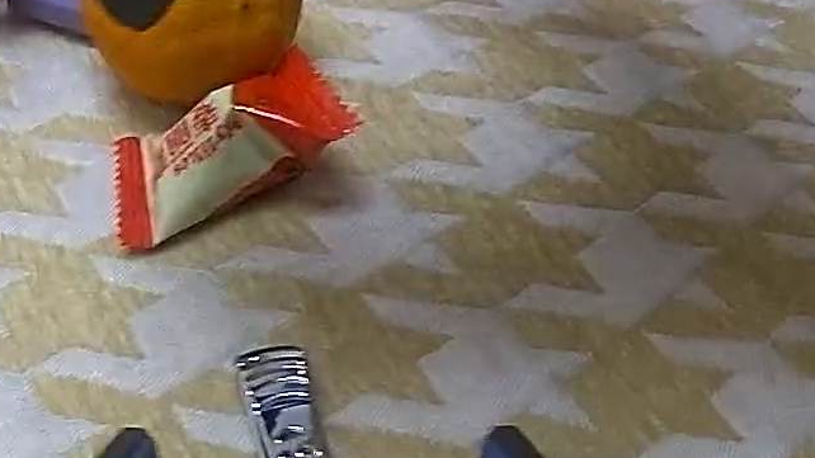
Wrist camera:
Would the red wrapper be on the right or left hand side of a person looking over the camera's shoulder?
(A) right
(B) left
B
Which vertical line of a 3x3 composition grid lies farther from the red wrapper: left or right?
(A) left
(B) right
B
